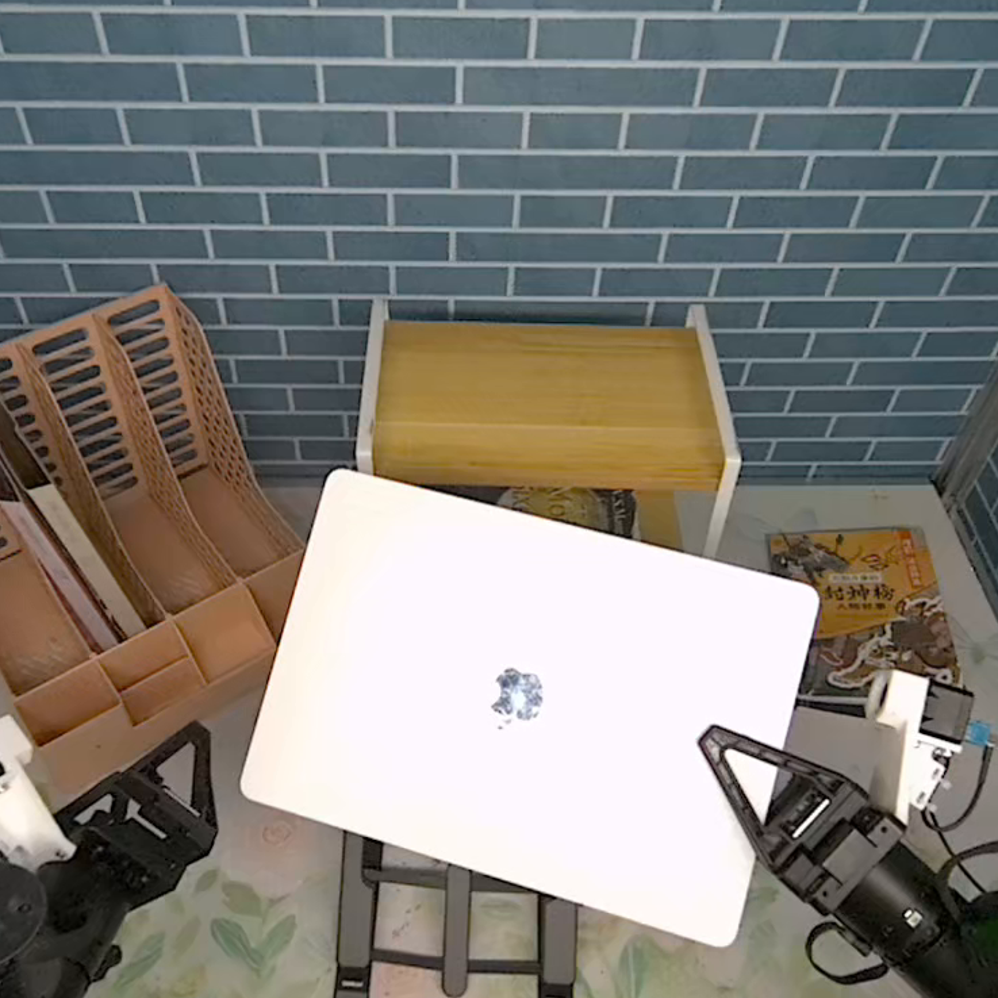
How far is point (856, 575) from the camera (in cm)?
112.0
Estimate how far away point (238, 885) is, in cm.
91.0
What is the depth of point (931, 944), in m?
0.53
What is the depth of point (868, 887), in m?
0.54
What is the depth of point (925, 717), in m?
0.55
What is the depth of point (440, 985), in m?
0.85
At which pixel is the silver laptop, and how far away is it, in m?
(524, 701), 0.589 m
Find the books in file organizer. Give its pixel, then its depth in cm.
(100, 618), 93.8 cm
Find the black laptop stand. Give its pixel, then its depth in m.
(364, 868), 0.856 m
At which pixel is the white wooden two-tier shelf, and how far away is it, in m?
(630, 425), 0.824 m
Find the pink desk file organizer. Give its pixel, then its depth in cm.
(110, 532), 102.3 cm
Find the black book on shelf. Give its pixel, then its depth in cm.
(587, 505), 97.1 cm
